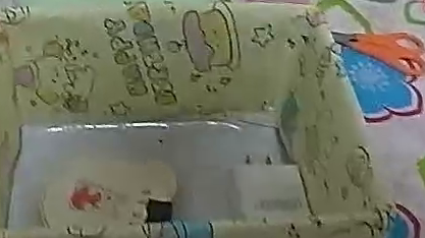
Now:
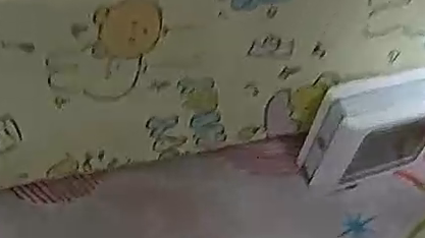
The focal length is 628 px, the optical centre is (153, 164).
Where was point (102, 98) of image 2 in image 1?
out of view
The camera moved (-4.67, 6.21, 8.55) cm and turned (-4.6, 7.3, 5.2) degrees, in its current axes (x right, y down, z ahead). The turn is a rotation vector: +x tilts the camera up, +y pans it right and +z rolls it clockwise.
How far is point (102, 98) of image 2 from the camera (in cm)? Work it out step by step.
Match in image 1: out of view, so can't triangulate
Depth ≈ 19.3 cm
